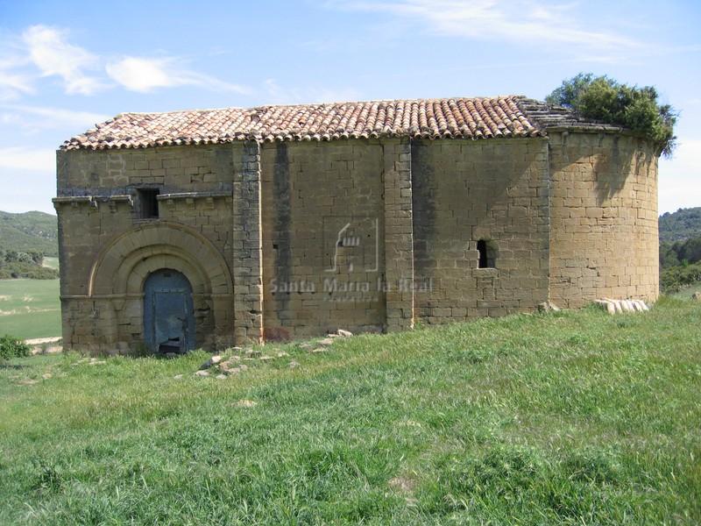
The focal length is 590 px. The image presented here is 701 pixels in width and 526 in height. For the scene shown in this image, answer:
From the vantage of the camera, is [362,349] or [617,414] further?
[362,349]

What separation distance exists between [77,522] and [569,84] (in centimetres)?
2187

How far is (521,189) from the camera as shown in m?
13.0

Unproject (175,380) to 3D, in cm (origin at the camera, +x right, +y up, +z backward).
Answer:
(-316, -213, -1066)

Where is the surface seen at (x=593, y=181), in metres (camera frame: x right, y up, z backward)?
(5.42, 1.83, -13.14)

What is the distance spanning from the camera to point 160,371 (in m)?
11.9

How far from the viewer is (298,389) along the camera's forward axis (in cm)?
801

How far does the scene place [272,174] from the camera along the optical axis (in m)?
13.4

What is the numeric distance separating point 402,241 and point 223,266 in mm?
4195

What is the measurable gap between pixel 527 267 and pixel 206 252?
728 cm

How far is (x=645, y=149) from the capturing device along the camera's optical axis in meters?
13.8

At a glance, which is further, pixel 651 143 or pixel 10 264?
pixel 10 264

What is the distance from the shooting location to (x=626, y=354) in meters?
7.43

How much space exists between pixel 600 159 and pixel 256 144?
25.4 feet

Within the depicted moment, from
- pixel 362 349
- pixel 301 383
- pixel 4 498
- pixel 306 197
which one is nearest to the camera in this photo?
pixel 4 498

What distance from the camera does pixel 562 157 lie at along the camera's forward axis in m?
13.0

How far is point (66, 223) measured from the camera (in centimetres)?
1408

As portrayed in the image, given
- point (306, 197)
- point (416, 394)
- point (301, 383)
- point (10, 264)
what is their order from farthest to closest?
point (10, 264)
point (306, 197)
point (301, 383)
point (416, 394)

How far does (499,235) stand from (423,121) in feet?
10.5

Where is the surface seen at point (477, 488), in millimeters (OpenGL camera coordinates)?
(879, -1567, -4094)

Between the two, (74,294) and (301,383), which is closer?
(301,383)

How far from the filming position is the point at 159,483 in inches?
185

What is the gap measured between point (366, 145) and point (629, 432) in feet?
31.1
